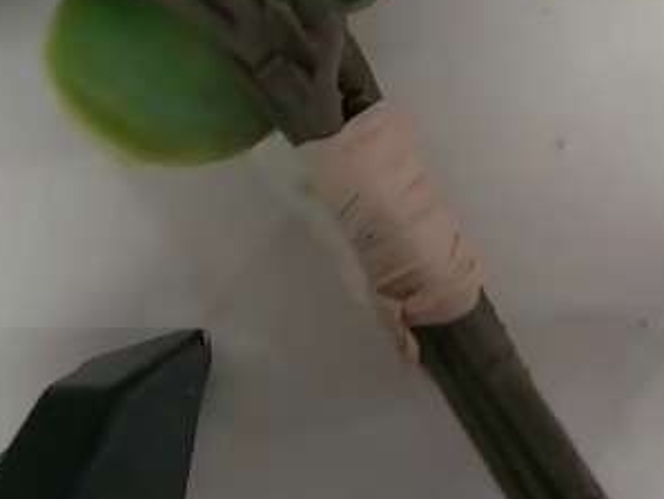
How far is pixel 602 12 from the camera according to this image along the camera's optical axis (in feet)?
0.430

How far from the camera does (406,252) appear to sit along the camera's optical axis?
0.332 feet

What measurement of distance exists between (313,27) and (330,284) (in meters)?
0.036

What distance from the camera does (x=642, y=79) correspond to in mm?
131

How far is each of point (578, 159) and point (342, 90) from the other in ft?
0.143

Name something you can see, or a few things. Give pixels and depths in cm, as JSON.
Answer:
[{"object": "pale tape binding", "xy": [393, 228], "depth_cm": 10.1}]

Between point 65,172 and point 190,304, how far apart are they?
0.024m

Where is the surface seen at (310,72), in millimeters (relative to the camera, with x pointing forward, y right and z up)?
(100, -2, 20)

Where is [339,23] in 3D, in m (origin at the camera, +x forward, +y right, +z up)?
(0.101, 0.001, 0.026)

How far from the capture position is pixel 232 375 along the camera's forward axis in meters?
0.117

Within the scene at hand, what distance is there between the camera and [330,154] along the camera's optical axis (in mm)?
102

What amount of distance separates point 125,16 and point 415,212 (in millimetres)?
41

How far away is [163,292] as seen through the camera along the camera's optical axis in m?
0.119

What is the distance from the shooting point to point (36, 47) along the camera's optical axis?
0.124 meters

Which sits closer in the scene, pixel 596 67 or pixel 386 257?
pixel 386 257

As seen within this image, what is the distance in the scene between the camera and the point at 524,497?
0.103 m
